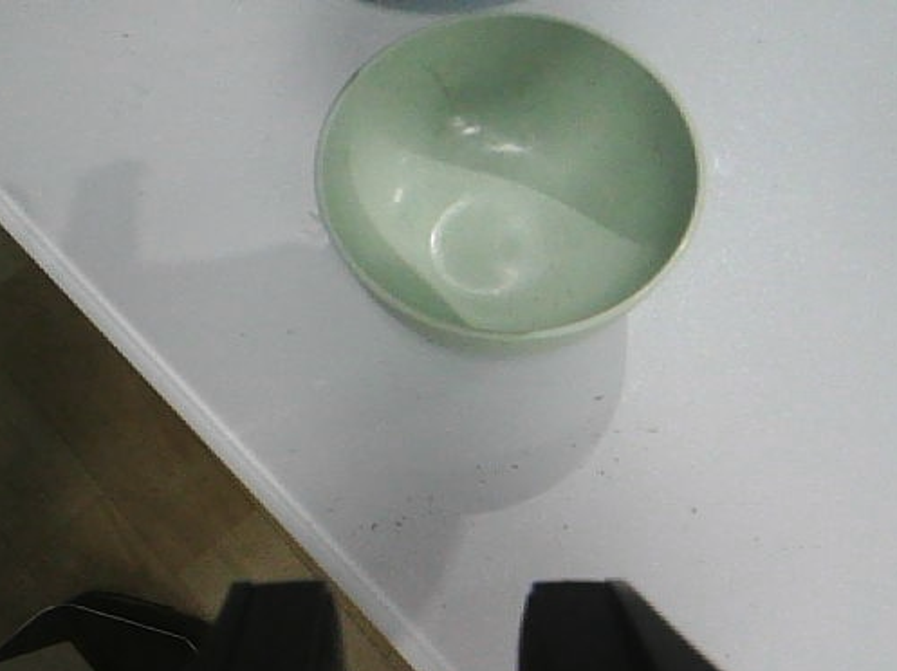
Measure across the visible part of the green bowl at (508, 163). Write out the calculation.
Real size ≈ 12.6 cm
Edge pixels: (316, 177), (697, 177)
Size in the image = 697 − 316 = 381 px
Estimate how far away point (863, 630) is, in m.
0.301
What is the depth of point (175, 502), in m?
1.162
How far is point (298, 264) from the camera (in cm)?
36.1
